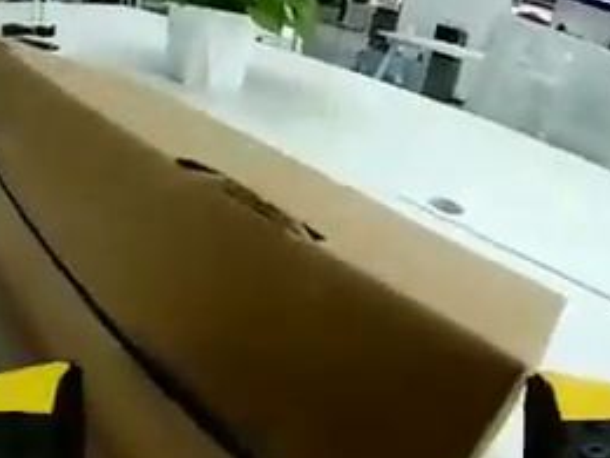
Need the camera-distance difference: the spot at pixel x=533, y=90 minus the spot at pixel x=346, y=428. I need it in cm. 93.0 cm
Along the viewing direction, how far away is the spot at pixel x=22, y=337, in cm? 22.4 cm
Looking at this photo, what's the depth of the spot at pixel x=503, y=163, in cm? 72.1 cm
For this photo, is the spot at pixel x=146, y=191 or the spot at pixel x=510, y=374 closer to the camera? The spot at pixel x=510, y=374
Tell me how far into the scene the spot at pixel x=341, y=48 sits, measured from the camera. I need it in cm. 503.5 cm
